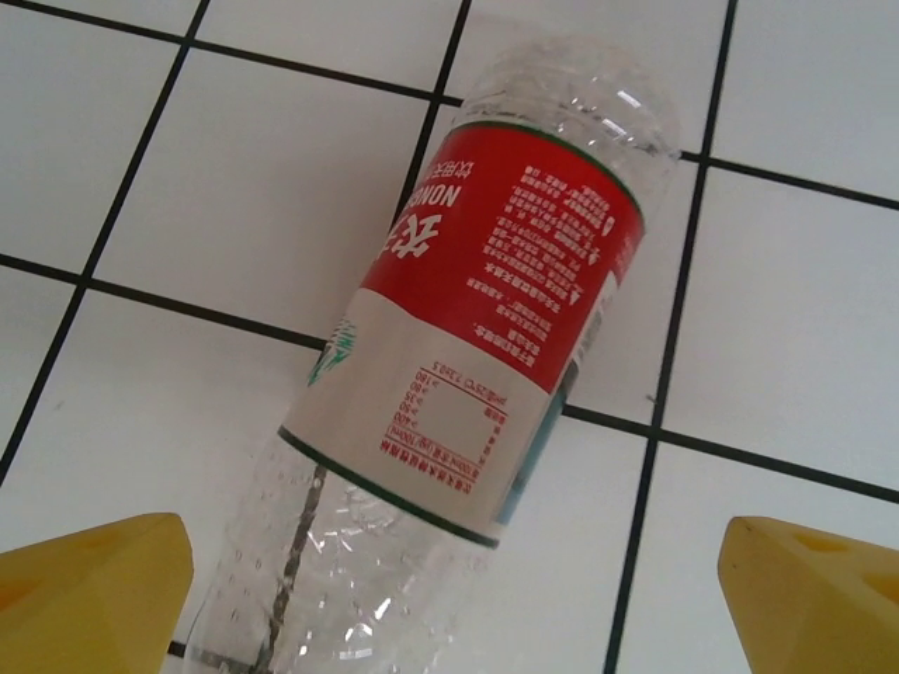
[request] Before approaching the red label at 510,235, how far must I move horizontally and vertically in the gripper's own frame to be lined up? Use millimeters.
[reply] Right by 13 mm, up by 38 mm
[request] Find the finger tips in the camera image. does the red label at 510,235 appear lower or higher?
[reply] Higher
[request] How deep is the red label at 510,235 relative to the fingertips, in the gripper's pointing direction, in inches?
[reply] Roughly 2.2 in
